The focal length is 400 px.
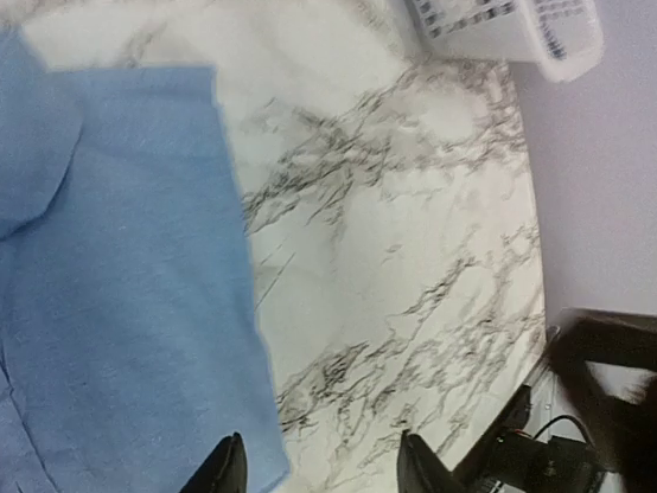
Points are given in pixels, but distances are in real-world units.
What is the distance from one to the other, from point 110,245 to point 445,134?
25.8cm

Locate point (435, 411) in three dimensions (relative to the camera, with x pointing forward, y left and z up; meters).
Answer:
(0.325, -0.095, -0.146)

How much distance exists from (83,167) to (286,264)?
0.386 ft

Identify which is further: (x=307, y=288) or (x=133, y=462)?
(x=307, y=288)

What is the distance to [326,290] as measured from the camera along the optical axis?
0.784 feet

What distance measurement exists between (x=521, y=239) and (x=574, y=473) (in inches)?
10.24

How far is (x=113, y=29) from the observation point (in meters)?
0.149

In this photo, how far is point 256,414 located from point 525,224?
355 mm

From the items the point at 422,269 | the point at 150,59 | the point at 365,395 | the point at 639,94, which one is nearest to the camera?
the point at 150,59

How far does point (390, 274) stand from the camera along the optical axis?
0.274 m

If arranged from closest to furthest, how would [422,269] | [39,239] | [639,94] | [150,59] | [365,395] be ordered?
1. [39,239]
2. [150,59]
3. [365,395]
4. [422,269]
5. [639,94]

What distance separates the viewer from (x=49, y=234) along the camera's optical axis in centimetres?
14.2

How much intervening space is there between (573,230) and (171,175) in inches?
18.78

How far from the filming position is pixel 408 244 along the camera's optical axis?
0.928 feet

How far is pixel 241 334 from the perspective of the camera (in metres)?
0.204

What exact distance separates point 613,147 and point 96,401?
0.523 m

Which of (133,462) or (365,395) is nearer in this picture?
(133,462)

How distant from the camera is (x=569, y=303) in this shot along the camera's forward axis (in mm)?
491

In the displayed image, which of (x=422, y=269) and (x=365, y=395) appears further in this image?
(x=422, y=269)

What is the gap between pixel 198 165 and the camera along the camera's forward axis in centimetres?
18.4

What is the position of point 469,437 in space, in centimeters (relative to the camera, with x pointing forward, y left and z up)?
(37.4, -15.0, -20.2)

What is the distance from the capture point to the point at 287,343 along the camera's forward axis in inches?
8.77

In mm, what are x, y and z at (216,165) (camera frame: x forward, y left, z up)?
(190, 55, 40)
